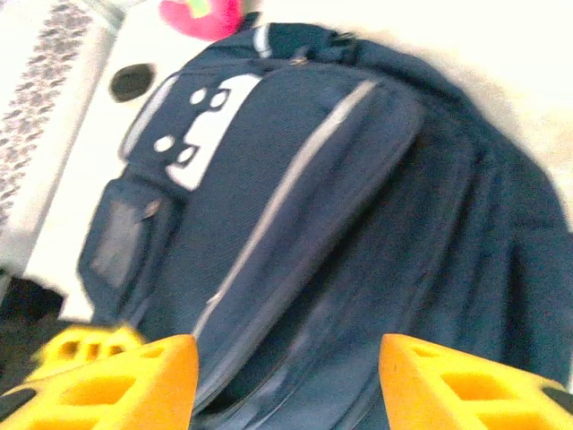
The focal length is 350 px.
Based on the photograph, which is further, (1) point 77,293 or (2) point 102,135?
(2) point 102,135

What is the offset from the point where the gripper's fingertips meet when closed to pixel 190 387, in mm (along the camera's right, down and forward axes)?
(-24, 6, -7)

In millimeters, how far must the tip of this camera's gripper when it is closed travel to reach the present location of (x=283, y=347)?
97

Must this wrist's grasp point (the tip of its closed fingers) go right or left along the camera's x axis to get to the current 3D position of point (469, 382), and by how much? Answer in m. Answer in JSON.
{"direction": "right", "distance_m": 0.037}

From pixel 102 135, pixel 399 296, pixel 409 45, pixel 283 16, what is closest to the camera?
pixel 399 296

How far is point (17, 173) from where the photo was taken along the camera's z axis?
66.7 cm

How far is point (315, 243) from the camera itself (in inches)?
7.43

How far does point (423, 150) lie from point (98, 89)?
709 mm

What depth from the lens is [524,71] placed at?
27.4 cm

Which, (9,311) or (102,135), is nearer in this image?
(9,311)

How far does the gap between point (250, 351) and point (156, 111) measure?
0.310 meters

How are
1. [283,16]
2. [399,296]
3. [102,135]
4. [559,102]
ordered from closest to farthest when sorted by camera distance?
[399,296]
[559,102]
[283,16]
[102,135]

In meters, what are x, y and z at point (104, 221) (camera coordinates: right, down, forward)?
(-0.192, 0.003, 0.369)

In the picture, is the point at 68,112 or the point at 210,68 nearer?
the point at 210,68

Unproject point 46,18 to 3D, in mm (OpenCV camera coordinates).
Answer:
(-469, -391, 680)

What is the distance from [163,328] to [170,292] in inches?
0.99

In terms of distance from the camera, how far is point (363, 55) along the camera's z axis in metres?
0.303

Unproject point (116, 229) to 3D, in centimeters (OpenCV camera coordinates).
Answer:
(-17.0, 1.1, 35.1)

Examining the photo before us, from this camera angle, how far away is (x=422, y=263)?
17.8cm

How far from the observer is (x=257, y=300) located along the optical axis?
0.189 m

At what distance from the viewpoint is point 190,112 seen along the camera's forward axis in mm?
352

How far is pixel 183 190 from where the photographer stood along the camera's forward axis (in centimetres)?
31.4

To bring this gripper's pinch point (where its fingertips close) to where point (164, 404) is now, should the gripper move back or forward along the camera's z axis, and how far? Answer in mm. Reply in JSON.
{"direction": "back", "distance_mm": 25}

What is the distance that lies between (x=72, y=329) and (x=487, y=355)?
8.57 inches

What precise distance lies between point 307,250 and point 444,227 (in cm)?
7.2

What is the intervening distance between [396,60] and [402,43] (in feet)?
0.259

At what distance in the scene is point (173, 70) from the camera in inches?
22.17
